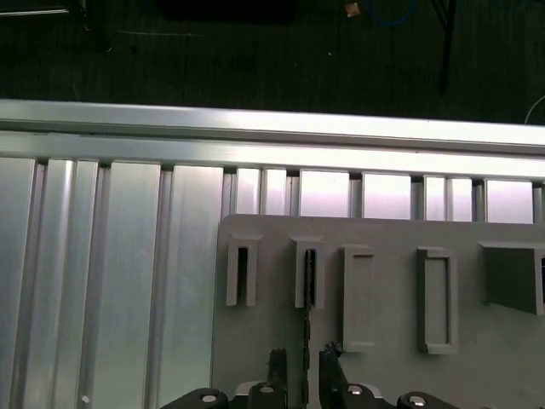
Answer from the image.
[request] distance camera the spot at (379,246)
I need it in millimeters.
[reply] It's roughly 201 mm from the lens.
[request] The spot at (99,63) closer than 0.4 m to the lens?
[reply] No
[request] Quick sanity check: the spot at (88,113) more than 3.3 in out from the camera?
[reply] Yes
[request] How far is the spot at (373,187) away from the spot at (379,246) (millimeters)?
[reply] 37 mm or so.
